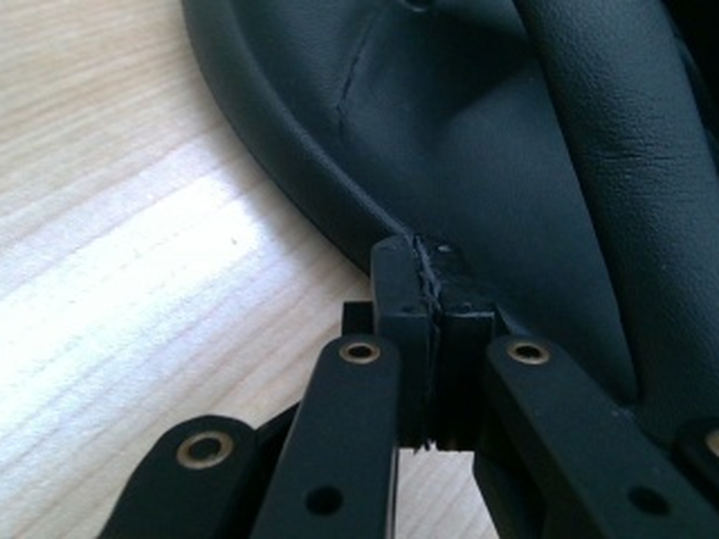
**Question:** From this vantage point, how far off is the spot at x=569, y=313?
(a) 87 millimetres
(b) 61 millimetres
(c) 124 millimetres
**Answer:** (c)

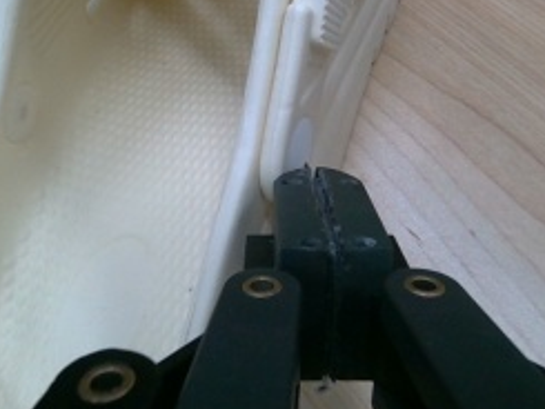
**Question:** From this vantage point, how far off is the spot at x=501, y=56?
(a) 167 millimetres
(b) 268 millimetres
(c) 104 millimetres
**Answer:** (a)

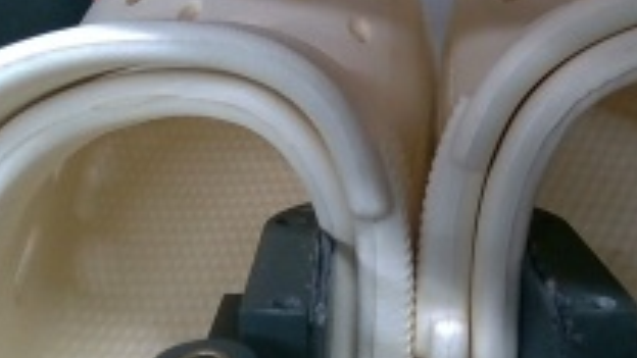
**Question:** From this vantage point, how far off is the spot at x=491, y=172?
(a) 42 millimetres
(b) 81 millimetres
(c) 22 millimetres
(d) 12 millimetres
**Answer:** (b)

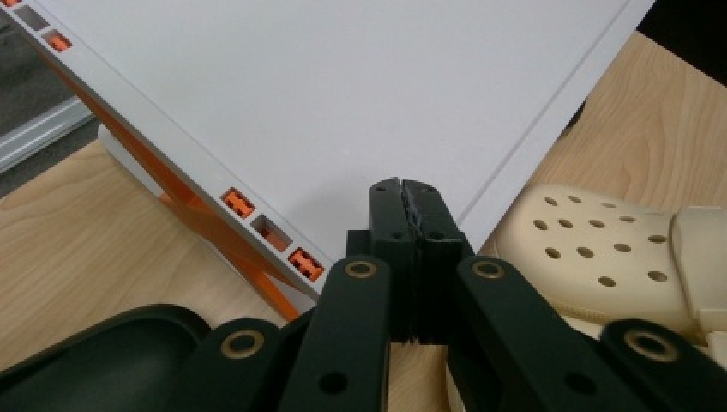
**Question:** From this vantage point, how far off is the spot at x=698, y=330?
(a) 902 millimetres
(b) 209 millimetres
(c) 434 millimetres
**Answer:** (b)

